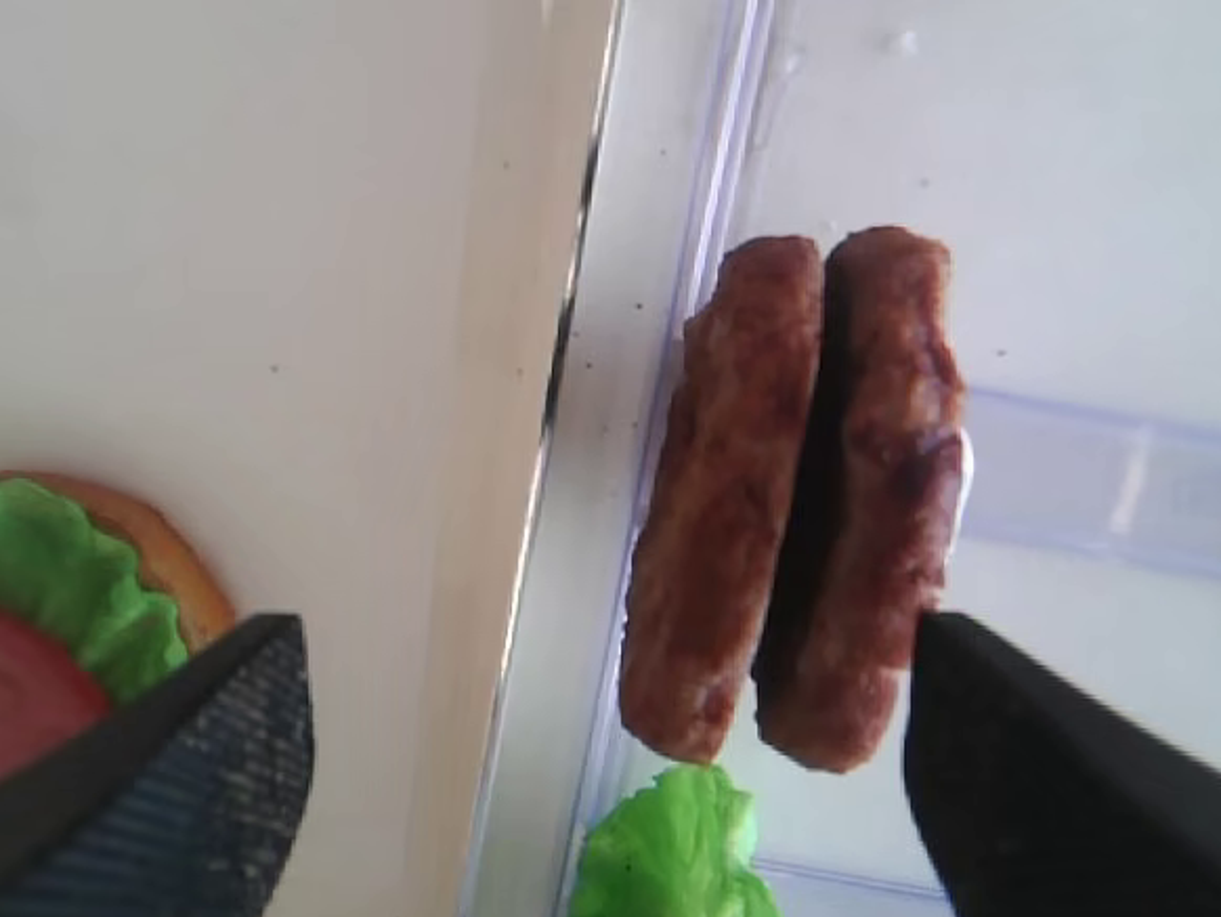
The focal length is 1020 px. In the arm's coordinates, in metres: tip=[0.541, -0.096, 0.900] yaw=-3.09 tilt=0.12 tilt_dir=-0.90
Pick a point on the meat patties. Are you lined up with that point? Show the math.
Meat patties: pixel (733, 483)
Spot straight below the gripper: (638, 442)
Error right in the picture ≈ 0.016 m
Error up in the picture ≈ 0.018 m (measured in the arm's xy plane; from this camera angle, the point appears below the landing spot)
Picture right, in the arm's axes = (cos(yaw), sin(yaw)) = (cos(-3.09), sin(-3.09)) = (-0.999, -0.052)
Picture up, in the arm's axes = (-sin(yaw), cos(yaw)) = (0.052, -0.999)
Move = error right × picture right + error up × picture up = 0.016 × (-0.999, -0.052) + 0.018 × (0.052, -0.999) = (-0.015, -0.019) m
Goal = tip + move = (0.541, -0.096) + (-0.015, -0.019) = (0.526, -0.115) m
Distance to move = √((-0.015)² + (-0.019)²) = 0.024 m
Lined up (within 0.02 m)? 0.024 ≥ 0.02, so no
